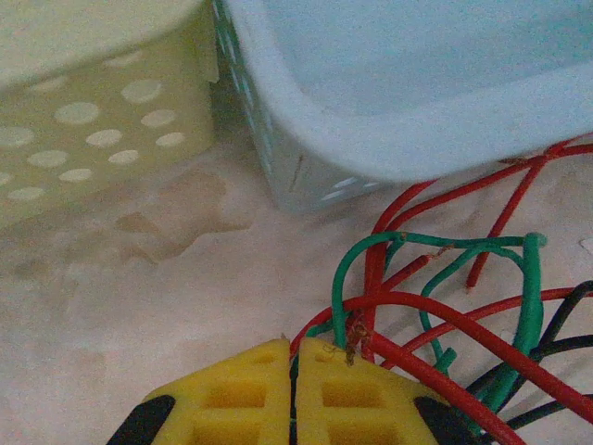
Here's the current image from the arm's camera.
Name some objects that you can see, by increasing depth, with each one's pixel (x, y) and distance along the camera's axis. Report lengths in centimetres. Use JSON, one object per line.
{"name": "red wire", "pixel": [549, 384], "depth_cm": 5.9}
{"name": "red wire", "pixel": [456, 395], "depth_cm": 6.1}
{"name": "yellow plastic basket", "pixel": [93, 104], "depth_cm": 7.8}
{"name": "green wire", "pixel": [338, 314], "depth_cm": 9.6}
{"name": "green wire", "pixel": [314, 331], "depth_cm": 12.0}
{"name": "red wire", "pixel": [418, 263], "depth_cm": 12.0}
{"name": "black wire", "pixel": [518, 422], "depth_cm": 12.3}
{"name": "green wire", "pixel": [468, 254], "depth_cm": 12.3}
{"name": "green wire", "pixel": [395, 246], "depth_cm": 12.4}
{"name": "green wire", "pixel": [447, 359], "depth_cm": 12.4}
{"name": "red wire", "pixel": [497, 307], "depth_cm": 12.6}
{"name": "red wire", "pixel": [502, 220], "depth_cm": 13.5}
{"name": "light blue plastic basket", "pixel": [346, 98], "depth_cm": 14.1}

